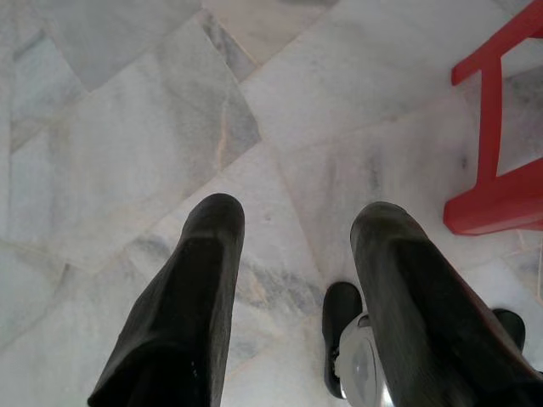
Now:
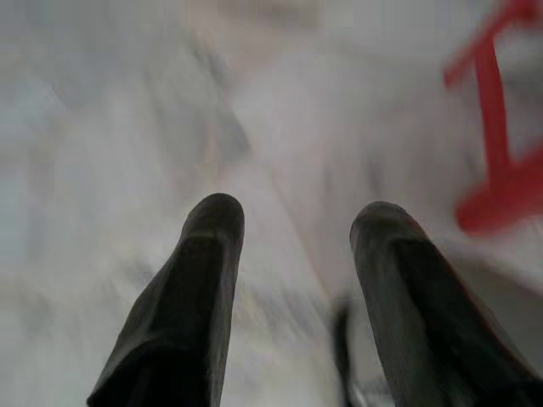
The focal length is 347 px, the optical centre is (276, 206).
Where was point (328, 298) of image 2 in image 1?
[325, 283]
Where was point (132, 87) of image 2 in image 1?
[144, 64]
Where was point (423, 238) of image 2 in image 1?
on the gripper
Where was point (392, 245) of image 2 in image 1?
on the gripper
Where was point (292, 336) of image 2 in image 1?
[292, 313]
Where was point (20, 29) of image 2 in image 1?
out of view
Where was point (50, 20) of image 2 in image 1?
out of view
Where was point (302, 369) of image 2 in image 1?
[299, 341]
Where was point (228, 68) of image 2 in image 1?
[240, 51]
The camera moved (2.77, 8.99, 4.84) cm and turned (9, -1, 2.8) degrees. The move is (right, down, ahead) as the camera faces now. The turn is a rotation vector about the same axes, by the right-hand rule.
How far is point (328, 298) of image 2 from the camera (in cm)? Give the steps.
Same point in image 1: (325, 283)
Lens distortion: small
With the camera's turn undone = (325, 283) rotated by (-9, 1, -2.8) degrees = (339, 340)
Parallax in y = 340 - 298 = 42 px
Pixels from centre = 340 - 206 = 134 px
Depth = (focal length × move down - pixels from centre × move ahead) / parallax = (347 × 8.99 - 134 × 4.84) / 42 = (3119.53 - 648.56) / 42 = 2470.97 / 42 = 58.8 cm
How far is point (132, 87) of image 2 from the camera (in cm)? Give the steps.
Same point in image 1: (144, 64)
Lens distortion: small
With the camera's turn undone = (144, 64) rotated by (-9, 1, -2.8) degrees = (152, 131)
Parallax in y = 131 - 87 = 44 px
Pixels from centre = 131 - 206 = -75 px
Depth = (focal length × move down - pixels from centre × move ahead) / parallax = (347 × 8.99 - (-75) × 4.84) / 44 = (3119.53 - (-363)) / 44 = 3482.53 / 44 = 79.1 cm
